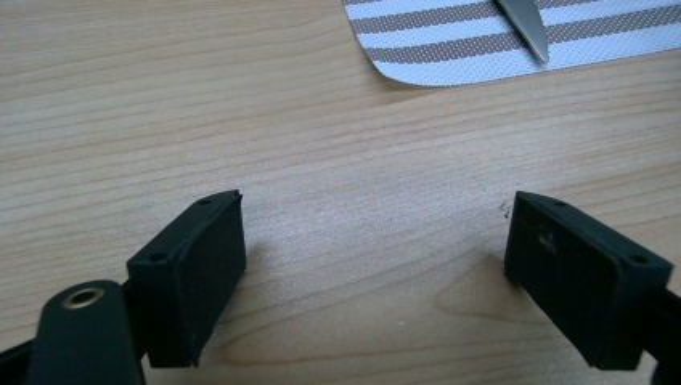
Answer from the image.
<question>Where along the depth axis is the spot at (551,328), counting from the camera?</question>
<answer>0.095 meters</answer>
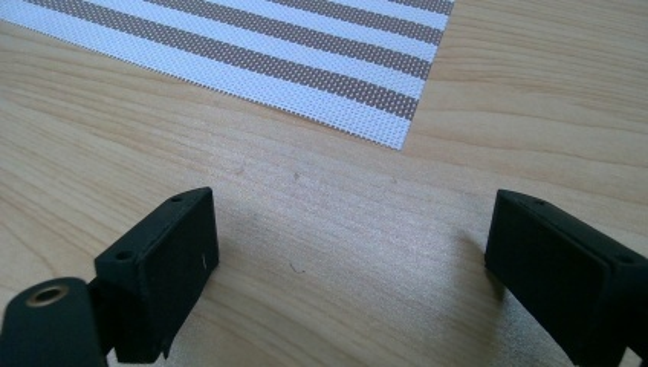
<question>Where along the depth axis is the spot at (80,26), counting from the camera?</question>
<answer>0.153 meters</answer>
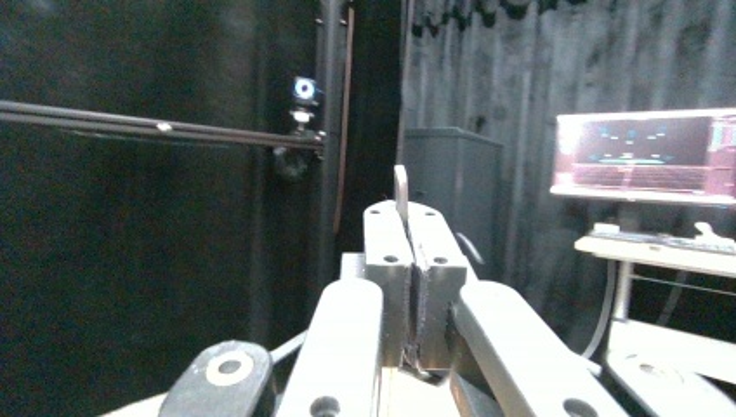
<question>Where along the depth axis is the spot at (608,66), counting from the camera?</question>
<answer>1.729 meters</answer>
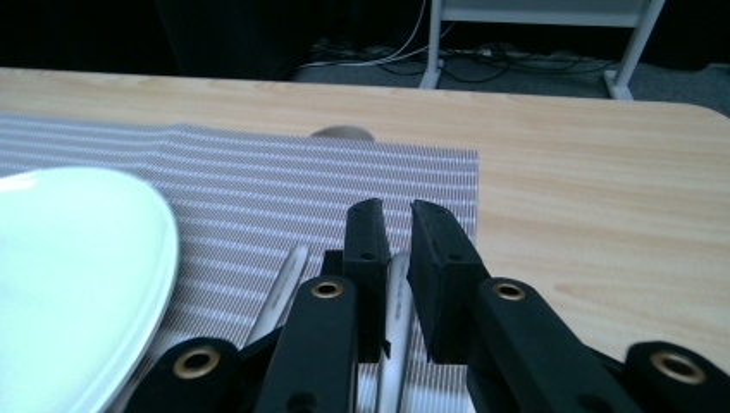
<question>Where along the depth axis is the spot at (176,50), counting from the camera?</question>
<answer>1.231 meters</answer>
